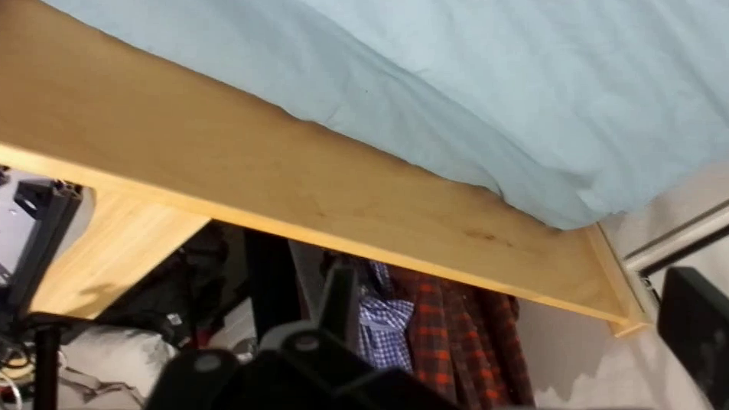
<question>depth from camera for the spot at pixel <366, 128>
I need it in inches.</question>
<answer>around 23.8 inches</answer>
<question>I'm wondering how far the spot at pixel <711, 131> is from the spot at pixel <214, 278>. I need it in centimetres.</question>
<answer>around 178.9 centimetres</answer>
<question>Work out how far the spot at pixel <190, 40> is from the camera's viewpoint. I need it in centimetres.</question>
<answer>around 47.2 centimetres</answer>
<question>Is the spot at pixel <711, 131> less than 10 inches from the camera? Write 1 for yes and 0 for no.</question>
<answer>0</answer>
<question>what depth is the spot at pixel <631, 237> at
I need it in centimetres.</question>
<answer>around 142.0 centimetres</answer>
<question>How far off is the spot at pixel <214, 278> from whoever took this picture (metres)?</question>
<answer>around 2.178 metres</answer>
